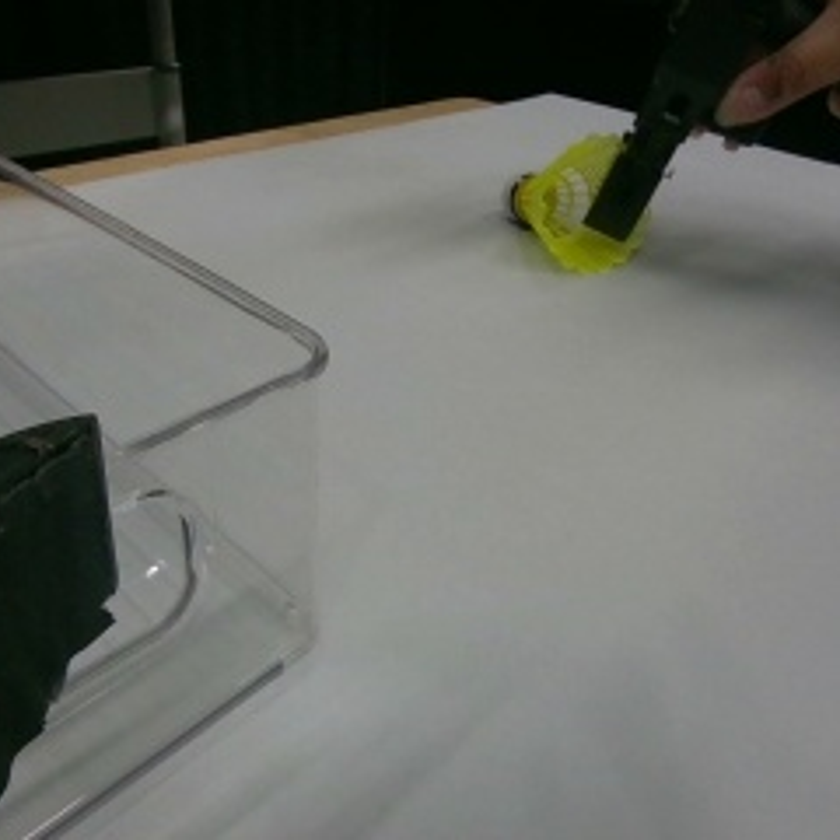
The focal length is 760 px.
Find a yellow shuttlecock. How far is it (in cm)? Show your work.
Pixel: (554, 194)
Edges: (561, 155), (590, 270)
Span in pixels = √((590 - 561)² + (270 - 155)²) = 119 px
True span ≈ 5.9 cm
Distance from the camera = focal length · true span / span in pixels = 760 · 5.9 / 119 = 37.7 cm
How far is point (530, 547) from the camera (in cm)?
21.3
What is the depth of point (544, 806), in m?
0.154
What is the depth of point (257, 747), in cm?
15.9
